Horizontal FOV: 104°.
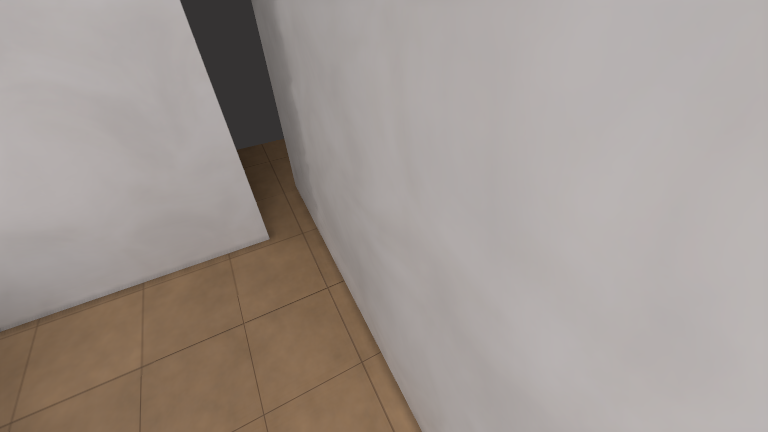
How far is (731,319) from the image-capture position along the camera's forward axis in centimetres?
22.6

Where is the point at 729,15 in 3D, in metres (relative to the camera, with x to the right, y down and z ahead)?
(0.205, -0.119, 0.180)

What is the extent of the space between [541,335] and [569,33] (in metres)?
0.36

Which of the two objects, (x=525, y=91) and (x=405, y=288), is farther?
(x=405, y=288)

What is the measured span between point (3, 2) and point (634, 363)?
5.404 ft

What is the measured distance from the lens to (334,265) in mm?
1802

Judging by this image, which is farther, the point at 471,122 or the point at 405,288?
the point at 405,288

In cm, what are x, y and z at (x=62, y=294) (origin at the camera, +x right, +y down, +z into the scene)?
(-160.2, 39.1, 151.4)

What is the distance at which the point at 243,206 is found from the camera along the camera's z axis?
1.69m

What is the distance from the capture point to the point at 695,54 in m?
0.20

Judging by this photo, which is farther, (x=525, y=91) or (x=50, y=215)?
(x=50, y=215)

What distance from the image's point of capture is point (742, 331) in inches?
8.75

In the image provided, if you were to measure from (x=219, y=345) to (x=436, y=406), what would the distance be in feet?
3.56

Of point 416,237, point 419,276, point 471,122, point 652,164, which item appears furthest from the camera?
point 419,276

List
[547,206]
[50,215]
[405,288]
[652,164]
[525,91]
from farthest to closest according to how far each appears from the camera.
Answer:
1. [50,215]
2. [405,288]
3. [547,206]
4. [525,91]
5. [652,164]

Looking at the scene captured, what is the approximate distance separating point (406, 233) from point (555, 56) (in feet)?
1.60

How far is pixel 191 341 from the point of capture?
1471 mm

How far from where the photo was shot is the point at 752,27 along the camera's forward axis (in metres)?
0.17

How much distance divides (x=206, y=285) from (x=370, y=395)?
1.07m

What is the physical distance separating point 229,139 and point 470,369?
4.507 ft

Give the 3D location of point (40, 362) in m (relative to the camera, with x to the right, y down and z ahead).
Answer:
(-1.572, 0.670, 1.390)

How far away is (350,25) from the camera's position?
0.62 metres

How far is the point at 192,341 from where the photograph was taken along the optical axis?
147.1 centimetres
